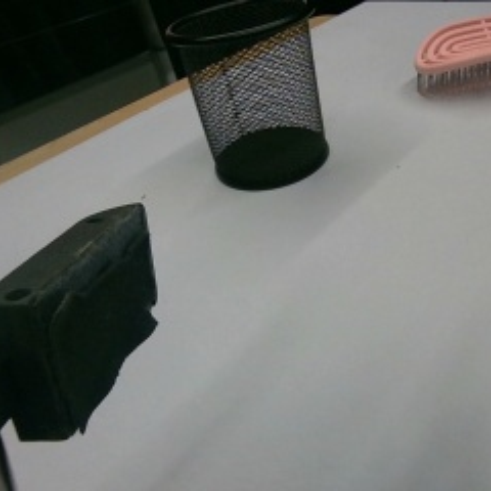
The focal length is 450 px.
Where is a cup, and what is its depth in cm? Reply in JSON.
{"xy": [238, 41], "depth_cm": 23.3}
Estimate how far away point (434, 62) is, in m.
0.357
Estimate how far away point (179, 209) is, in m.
0.295
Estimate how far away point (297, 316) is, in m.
0.206
